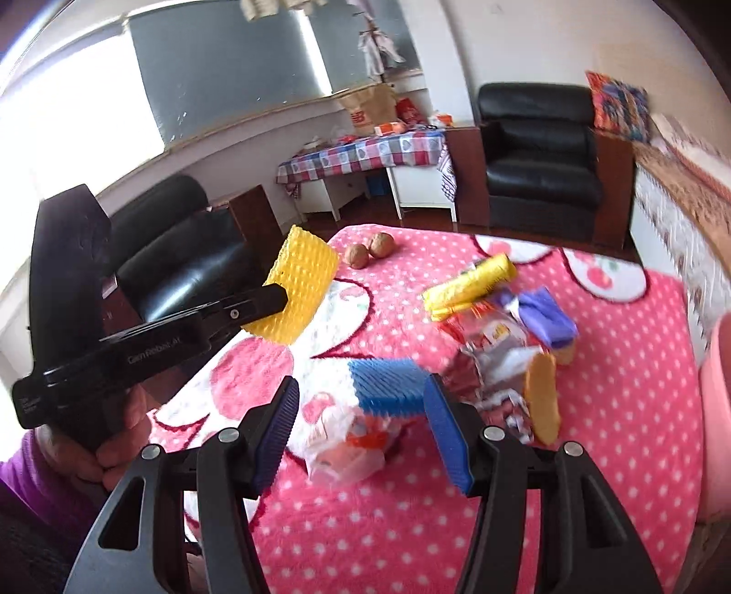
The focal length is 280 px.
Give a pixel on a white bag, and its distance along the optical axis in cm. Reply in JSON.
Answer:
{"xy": [347, 450], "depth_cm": 14.7}

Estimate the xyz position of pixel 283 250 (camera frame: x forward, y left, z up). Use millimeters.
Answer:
(176, 52, 39)

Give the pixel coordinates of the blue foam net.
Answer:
[389,386]

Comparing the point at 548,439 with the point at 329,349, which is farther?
the point at 329,349

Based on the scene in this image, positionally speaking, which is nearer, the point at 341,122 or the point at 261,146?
the point at 261,146

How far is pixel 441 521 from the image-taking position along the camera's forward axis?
0.132 m

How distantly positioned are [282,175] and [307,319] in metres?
2.036

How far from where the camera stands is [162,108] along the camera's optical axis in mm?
1029

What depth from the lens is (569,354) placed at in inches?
6.77

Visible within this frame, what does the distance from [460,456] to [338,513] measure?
0.131 metres

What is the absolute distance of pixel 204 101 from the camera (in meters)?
1.222

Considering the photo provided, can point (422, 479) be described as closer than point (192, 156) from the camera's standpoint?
Yes

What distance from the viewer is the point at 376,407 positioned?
0.151 metres

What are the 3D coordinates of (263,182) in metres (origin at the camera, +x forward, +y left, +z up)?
(1.795, 0.723, 0.923)

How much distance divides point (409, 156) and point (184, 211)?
1238 millimetres

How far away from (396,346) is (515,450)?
0.195 metres

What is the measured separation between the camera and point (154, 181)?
1163mm

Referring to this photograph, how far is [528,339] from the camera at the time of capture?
0.186 meters

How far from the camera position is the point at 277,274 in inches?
6.79
